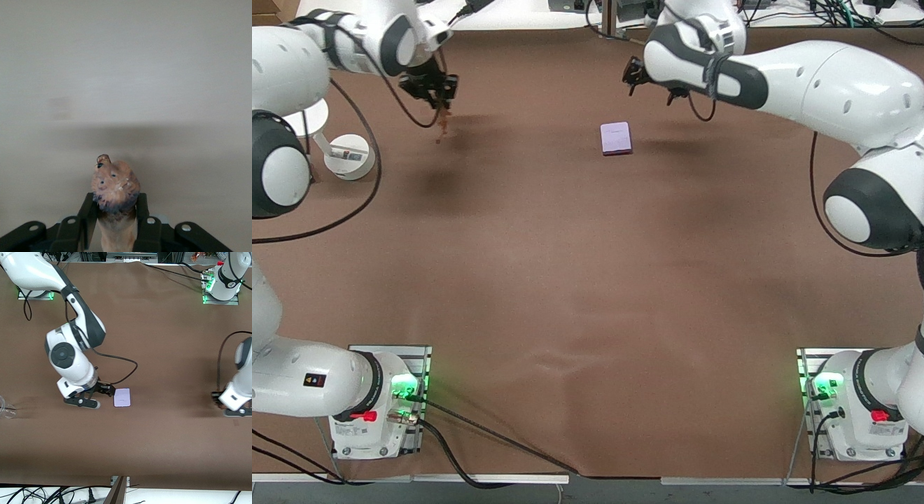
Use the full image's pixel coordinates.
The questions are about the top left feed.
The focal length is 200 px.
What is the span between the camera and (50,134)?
10.61 inches

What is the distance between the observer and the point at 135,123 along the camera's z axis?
26.4cm

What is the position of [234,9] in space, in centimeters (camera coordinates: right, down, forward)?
(13.1, -14.1, 24.4)

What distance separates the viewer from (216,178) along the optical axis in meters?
0.269

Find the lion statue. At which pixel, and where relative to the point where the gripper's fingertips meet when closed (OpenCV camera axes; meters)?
(115, 193), offset (0.001, -0.016, -0.020)

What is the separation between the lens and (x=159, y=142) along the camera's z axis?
10.46 inches

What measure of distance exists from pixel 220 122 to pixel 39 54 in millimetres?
247

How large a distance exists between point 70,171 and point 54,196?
0.044 meters

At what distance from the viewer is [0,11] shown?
254 millimetres

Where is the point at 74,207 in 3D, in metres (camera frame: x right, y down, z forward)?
(-0.072, 0.112, 0.280)

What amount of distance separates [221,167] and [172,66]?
0.484 feet

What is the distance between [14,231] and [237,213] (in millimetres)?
278

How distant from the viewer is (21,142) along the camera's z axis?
27.2 centimetres

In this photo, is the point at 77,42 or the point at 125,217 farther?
the point at 77,42

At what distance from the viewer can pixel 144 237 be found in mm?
96

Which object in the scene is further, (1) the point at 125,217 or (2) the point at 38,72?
(2) the point at 38,72

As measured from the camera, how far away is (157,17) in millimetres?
248
